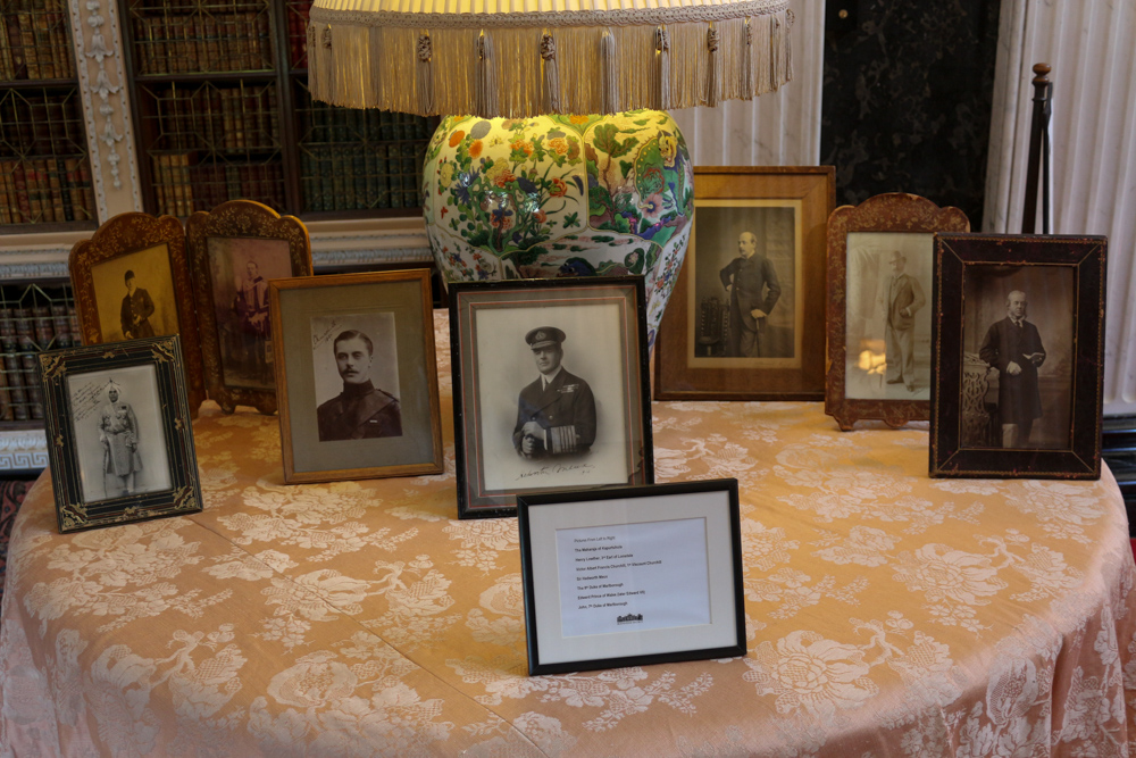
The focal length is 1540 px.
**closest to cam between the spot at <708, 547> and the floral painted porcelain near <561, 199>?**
spot at <708, 547>

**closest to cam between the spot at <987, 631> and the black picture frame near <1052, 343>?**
spot at <987, 631>

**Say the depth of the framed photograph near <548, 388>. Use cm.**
190.4

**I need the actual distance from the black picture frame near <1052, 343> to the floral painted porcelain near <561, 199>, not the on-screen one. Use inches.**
25.7

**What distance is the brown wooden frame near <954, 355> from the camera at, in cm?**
197.6

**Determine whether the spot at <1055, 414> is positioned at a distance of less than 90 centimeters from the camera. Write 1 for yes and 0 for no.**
0

